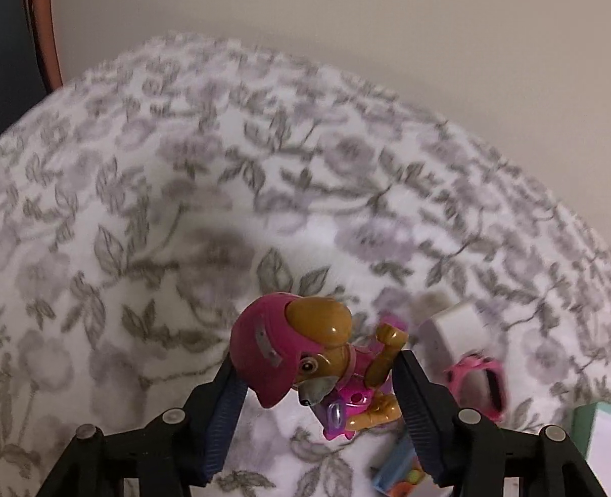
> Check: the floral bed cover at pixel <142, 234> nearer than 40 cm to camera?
yes
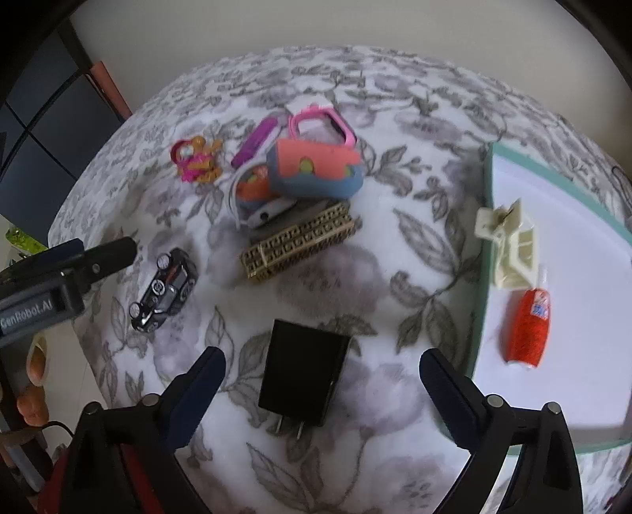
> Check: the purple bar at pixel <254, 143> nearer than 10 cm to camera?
no
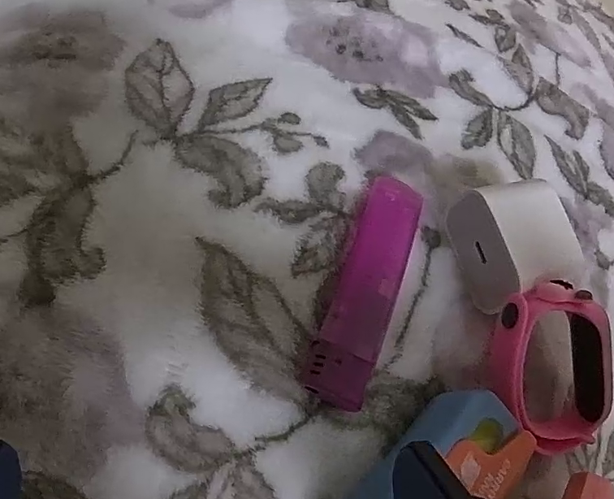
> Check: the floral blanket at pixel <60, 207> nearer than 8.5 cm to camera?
no
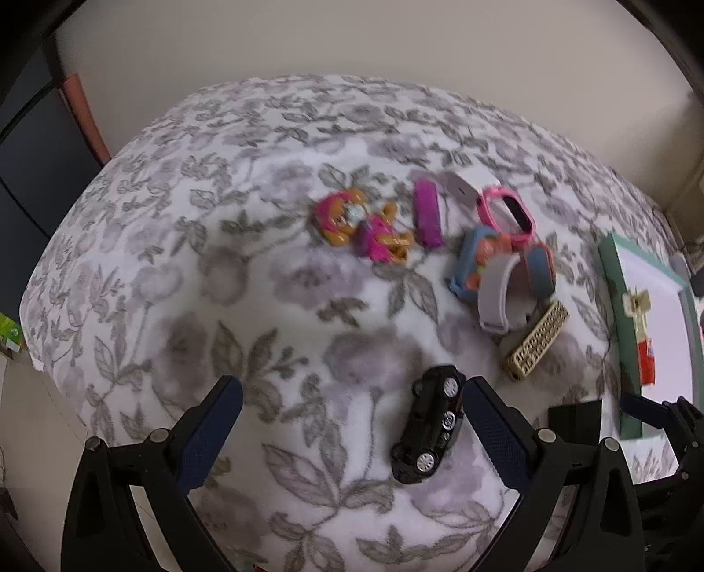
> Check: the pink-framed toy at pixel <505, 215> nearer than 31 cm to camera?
yes
